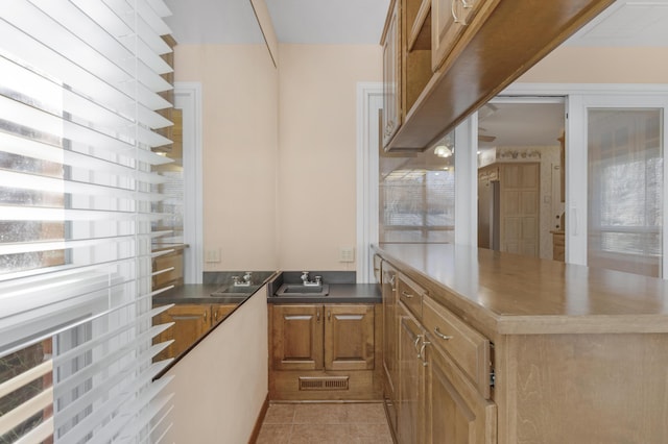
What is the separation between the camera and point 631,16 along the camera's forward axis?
2.27 meters

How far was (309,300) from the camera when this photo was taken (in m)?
2.36

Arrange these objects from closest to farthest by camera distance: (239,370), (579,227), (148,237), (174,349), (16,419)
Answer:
(16,419) → (148,237) → (174,349) → (239,370) → (579,227)

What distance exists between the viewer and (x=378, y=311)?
7.80 ft

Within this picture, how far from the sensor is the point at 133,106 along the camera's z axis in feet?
2.36

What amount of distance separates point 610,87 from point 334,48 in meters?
2.17

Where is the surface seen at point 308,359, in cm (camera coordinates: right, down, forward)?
(-18, 95, 237)

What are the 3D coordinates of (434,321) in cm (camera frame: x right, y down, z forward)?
(31, 31, 106)

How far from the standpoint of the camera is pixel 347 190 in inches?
109

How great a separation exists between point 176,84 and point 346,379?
212 centimetres

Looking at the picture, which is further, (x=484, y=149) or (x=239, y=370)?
(x=484, y=149)

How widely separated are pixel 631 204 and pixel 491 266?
7.05ft

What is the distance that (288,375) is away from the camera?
2.37 meters

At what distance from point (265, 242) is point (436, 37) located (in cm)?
149

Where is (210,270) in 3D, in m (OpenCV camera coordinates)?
(-0.43, 0.17, 1.18)

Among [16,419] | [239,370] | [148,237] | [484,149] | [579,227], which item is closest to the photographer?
[16,419]

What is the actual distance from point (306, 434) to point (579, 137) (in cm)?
293

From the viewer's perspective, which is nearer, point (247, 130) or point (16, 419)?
point (16, 419)

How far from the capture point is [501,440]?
0.69 metres

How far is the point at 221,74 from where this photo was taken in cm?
132

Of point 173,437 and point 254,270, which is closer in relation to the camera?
point 173,437

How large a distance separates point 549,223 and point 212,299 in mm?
6966

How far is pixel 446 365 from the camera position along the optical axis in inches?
38.2
